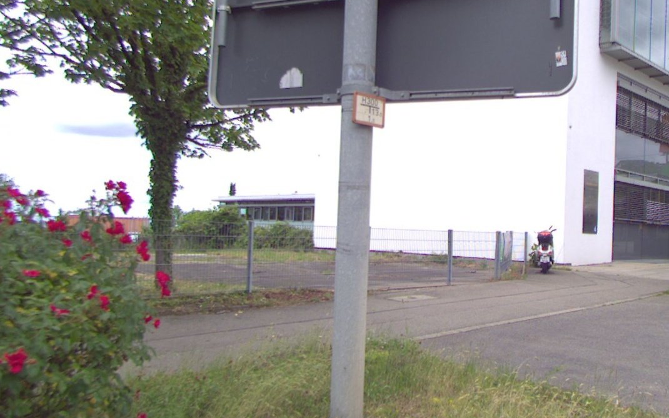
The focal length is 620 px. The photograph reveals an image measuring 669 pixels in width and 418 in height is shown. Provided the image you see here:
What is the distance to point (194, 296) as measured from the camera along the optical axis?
9.38 meters

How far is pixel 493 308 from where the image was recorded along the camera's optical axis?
948cm

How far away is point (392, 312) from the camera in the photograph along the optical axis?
9112mm

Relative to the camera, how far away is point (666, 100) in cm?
2295

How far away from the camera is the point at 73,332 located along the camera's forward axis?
24.6 ft

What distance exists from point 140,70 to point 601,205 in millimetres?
15579

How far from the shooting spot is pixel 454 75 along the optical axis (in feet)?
13.5

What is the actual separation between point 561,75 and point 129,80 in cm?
767

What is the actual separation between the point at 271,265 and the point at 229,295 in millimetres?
8847

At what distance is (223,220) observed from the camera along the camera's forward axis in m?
9.57

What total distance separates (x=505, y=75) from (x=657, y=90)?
22.2 meters

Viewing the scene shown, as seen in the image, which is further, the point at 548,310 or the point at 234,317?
the point at 548,310

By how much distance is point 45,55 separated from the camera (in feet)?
28.7

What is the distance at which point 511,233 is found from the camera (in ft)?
59.0

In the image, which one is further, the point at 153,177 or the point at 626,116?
the point at 626,116

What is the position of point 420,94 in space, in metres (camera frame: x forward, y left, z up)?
(4.15, -0.58, 0.74)

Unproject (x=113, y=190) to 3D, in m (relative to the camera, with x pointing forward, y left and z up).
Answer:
(3.45, 1.15, 0.09)

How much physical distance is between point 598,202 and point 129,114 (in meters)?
14.7

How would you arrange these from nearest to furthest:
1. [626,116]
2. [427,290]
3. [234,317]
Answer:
[234,317] < [427,290] < [626,116]

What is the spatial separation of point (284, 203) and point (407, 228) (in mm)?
34653

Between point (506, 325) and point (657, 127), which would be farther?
point (657, 127)

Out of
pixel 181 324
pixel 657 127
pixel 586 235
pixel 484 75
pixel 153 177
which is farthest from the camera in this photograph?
pixel 657 127

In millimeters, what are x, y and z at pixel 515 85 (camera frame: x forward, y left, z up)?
(3858, -1153, 758)
